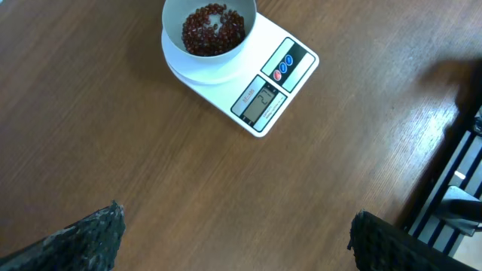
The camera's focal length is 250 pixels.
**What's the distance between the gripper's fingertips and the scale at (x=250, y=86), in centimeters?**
Roughly 28.1 cm.

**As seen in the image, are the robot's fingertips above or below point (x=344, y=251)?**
The robot's fingertips appear above point (x=344, y=251) in the image.

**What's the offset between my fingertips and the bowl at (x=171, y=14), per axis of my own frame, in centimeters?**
The move is 9.4 cm to the left, 7.5 cm up and 29.2 cm forward.

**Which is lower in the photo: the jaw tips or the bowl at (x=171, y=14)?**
In the photo, the jaw tips appear lower than the bowl at (x=171, y=14).

